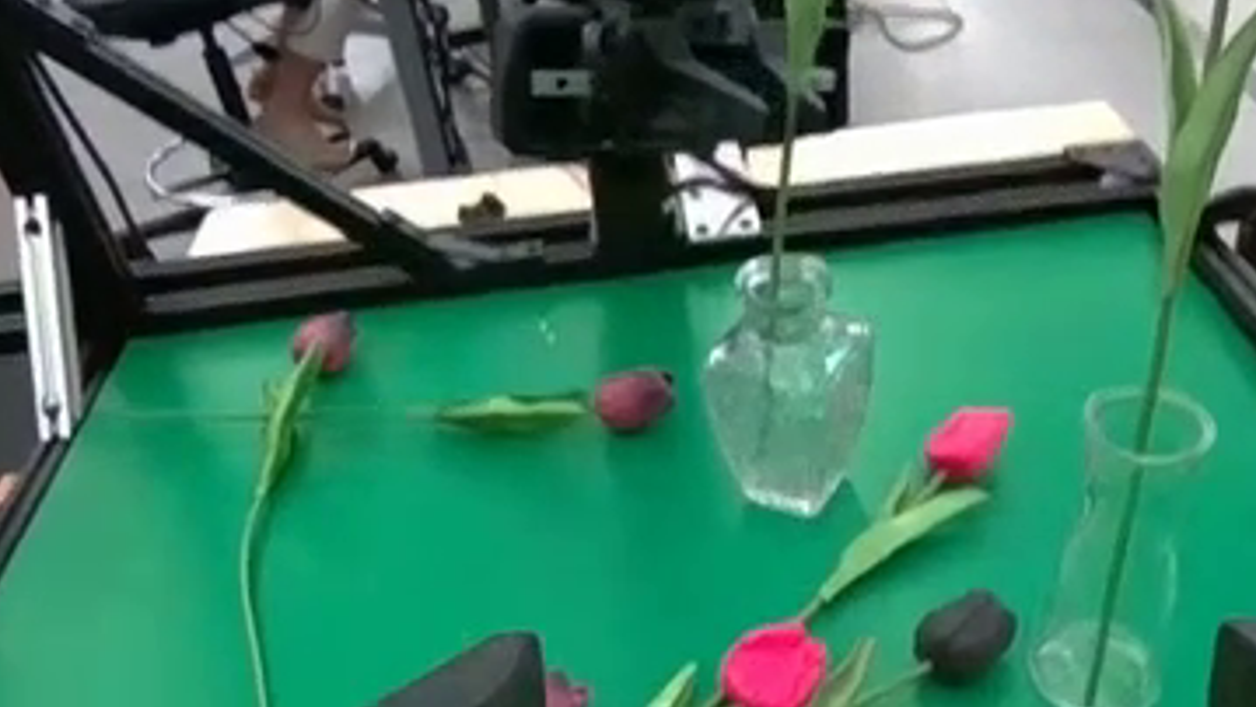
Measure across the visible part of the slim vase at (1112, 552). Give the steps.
Physical size ≈ 4.3 cm
Edge pixels: (1064, 542), (1177, 566)
Size in the image = √((1177 - 1064)² + (566 - 542)²) = 116 px
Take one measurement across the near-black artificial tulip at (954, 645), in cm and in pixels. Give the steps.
Physical size ≈ 4.4 cm
Edge pixels: (928, 672), (999, 601)
Size in the image = √((999 - 928)² + (672 - 601)²) = 100 px
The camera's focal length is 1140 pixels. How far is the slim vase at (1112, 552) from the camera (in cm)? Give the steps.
Depth = focal length × physical size / size in the image = 1140 × 4.3 / 116 = 42.3 cm
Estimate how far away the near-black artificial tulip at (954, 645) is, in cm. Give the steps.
Depth = focal length × physical size / size in the image = 1140 × 4.4 / 100 = 50.2 cm
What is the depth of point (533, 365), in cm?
71.0
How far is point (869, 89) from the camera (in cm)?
290.5
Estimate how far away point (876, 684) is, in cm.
50.5
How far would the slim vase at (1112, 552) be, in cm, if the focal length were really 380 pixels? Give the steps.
Depth = focal length × physical size / size in the image = 380 × 4.3 / 116 = 14.1 cm
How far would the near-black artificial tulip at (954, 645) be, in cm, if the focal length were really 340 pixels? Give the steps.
Depth = focal length × physical size / size in the image = 340 × 4.4 / 100 = 15.0 cm
